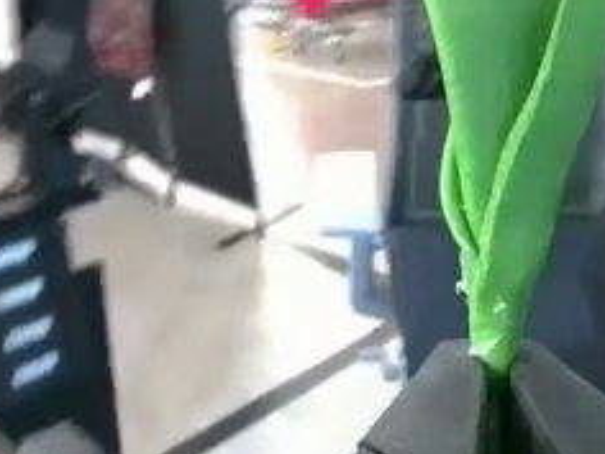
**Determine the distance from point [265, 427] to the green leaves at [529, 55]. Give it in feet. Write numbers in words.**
six feet

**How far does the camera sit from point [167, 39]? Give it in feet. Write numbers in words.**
nine feet

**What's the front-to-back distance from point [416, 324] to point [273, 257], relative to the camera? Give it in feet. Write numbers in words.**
five feet

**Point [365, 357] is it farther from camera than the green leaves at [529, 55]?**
yes

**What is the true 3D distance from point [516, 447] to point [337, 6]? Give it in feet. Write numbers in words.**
seventeen feet

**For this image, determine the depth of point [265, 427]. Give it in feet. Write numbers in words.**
six feet

